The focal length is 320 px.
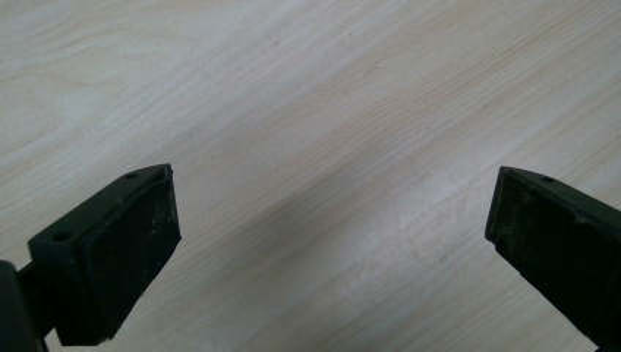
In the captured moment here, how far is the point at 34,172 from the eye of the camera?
136 millimetres

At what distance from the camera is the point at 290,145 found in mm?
152

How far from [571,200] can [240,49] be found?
0.140 m

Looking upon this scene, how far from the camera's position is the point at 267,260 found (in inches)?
5.77

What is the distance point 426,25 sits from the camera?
0.167m

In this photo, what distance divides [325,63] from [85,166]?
0.120 meters

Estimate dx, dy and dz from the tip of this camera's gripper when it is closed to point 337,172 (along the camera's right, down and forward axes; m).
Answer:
(0.003, -0.004, 0.043)

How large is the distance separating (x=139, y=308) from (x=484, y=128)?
188mm

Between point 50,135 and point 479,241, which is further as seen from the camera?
point 479,241

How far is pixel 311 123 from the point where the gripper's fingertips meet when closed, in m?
0.052

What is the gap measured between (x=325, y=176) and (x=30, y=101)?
135mm

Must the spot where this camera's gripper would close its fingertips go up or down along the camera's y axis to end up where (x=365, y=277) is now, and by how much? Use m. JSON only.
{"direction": "down", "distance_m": 0.047}

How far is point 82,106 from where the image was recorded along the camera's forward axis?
5.55 inches

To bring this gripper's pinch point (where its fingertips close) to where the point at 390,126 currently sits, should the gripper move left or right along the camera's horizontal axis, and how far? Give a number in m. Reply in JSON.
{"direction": "right", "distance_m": 0.030}

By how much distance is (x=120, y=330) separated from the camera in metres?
0.136

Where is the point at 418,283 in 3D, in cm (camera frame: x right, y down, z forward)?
(5.2, 5.2, 15.5)

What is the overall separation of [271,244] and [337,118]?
68 millimetres

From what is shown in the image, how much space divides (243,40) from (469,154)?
0.127 m

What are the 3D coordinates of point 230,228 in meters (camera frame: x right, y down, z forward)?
(-0.037, 0.024, 0.145)

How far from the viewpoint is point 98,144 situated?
0.141m

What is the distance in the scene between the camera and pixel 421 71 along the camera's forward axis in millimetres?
164

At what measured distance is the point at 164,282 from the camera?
14.0 centimetres

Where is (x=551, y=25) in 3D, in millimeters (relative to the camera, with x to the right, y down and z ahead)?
(135, -84, 177)
